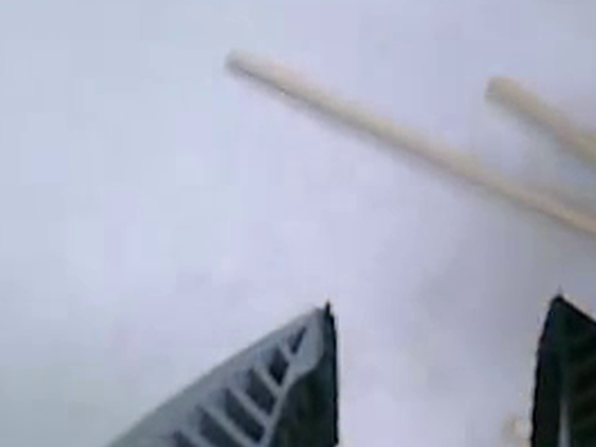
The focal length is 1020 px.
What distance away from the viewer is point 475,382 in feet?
0.79

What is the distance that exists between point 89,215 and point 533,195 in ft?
0.38

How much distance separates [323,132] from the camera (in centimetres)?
27.8

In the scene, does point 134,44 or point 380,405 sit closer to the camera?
point 380,405

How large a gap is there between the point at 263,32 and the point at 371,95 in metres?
0.04

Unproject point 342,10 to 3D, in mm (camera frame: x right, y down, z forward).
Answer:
(13, -63, 299)

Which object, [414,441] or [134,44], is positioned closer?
[414,441]

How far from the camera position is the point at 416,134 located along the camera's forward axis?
0.890 feet

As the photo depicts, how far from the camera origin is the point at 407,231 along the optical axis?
26.1 centimetres

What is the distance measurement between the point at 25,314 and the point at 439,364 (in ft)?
0.34

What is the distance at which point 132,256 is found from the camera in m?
0.27

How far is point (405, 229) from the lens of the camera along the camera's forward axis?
0.26 m

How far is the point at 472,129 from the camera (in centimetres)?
27.3

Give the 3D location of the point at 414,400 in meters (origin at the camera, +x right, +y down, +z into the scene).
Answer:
(0.027, 0.041, 0.240)

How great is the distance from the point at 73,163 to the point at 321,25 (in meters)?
0.08

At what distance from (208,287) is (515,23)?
0.12 meters

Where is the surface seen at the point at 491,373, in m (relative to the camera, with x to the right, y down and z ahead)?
(0.045, 0.035, 0.240)

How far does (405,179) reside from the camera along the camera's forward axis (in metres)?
0.27

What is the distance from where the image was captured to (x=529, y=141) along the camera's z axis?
269 millimetres

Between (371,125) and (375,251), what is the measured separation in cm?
3.7
